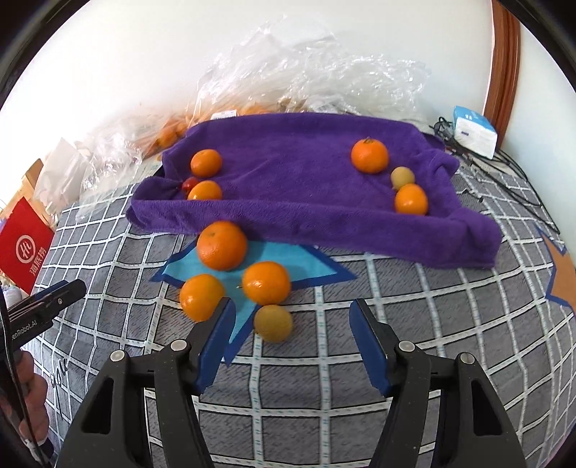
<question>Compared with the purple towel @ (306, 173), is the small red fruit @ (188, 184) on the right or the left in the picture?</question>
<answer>left</answer>
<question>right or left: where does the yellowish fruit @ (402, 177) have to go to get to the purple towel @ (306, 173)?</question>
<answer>left</answer>
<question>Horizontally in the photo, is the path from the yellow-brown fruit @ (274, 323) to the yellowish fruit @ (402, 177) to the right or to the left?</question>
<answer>right</answer>
